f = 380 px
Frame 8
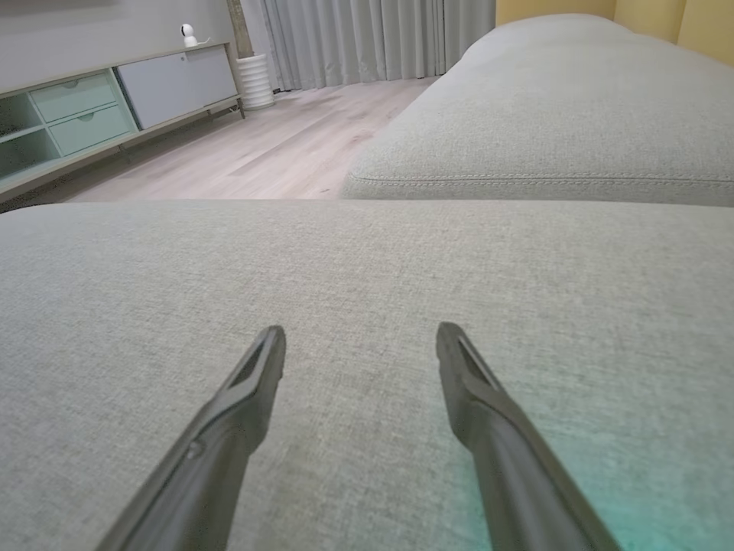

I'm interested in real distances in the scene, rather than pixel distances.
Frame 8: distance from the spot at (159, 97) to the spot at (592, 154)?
244.3 cm

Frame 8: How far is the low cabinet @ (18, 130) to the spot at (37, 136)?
7.1 cm

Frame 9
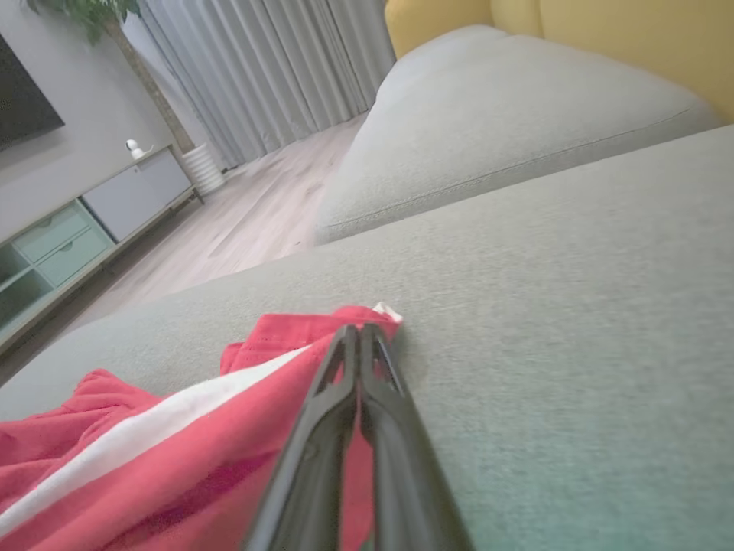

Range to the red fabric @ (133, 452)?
13.9 cm

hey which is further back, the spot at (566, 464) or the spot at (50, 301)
the spot at (50, 301)

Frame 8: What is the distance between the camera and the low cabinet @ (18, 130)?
159.6 cm

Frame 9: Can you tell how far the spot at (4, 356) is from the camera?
165.8 cm

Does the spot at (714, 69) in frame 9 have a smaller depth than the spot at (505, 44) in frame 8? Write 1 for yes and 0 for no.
1

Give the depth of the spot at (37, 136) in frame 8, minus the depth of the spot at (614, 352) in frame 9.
149.3 cm

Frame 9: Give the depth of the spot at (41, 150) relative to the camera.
215.0 cm

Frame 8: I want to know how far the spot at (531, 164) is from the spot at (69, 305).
39.1 cm

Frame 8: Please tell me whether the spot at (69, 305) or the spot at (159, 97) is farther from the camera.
the spot at (159, 97)

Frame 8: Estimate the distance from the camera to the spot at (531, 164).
38.3 cm

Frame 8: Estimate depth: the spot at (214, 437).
6.8 cm

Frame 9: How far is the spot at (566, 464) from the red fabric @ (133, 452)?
16.5 cm

